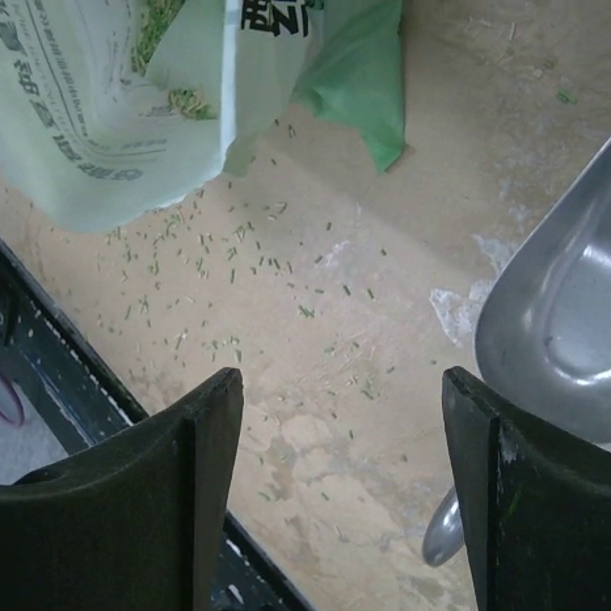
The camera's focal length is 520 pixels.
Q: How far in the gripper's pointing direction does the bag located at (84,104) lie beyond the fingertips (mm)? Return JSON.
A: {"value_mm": 114}
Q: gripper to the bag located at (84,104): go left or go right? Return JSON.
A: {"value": "left"}
